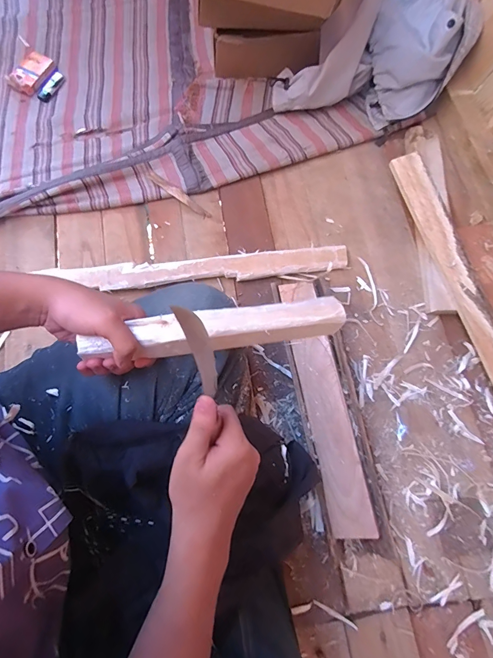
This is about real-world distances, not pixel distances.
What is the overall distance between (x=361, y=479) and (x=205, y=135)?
669 millimetres

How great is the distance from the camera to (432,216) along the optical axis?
2.160ft

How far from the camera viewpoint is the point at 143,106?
0.72 meters

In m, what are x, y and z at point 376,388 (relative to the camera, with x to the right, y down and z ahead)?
(0.213, 0.098, 0.642)

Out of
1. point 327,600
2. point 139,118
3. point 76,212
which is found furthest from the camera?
point 139,118

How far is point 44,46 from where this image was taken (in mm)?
734

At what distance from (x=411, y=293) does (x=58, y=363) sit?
0.60 metres

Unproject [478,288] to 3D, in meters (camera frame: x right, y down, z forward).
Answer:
(0.376, -0.069, 0.642)

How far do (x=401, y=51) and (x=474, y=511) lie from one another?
80.4 centimetres

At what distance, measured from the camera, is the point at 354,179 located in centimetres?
74.0

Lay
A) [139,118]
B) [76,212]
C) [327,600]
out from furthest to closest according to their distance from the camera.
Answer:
[139,118] → [76,212] → [327,600]

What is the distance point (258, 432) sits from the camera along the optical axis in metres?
0.45

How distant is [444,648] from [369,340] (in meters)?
0.45

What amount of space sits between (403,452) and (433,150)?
0.57 metres

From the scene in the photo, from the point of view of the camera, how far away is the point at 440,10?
69.8 cm

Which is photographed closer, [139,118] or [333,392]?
[333,392]

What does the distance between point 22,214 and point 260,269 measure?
460 mm

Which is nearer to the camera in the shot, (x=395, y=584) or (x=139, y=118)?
(x=395, y=584)

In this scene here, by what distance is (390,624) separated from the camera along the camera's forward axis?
557 mm

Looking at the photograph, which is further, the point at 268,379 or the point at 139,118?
the point at 139,118

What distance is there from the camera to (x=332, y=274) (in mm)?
678

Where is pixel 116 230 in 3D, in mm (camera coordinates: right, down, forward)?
(-253, -190, 656)

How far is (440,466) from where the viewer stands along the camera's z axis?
61.6cm
